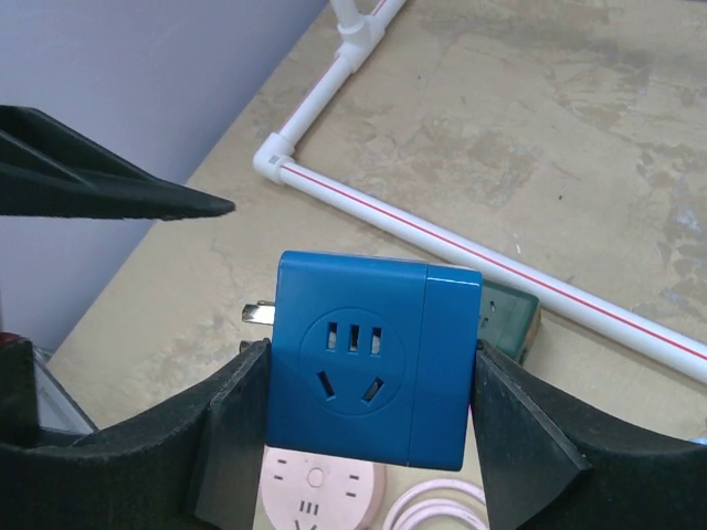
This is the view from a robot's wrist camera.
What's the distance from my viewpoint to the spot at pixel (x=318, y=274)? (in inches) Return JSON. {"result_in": 5.4}
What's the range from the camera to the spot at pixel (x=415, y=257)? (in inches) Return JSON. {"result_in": 18.4}
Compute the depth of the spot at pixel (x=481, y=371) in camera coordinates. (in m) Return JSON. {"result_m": 0.129}
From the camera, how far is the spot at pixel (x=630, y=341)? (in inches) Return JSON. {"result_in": 13.6}
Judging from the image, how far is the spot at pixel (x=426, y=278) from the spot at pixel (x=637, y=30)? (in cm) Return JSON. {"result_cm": 50.6}
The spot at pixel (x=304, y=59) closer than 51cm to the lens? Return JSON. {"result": false}
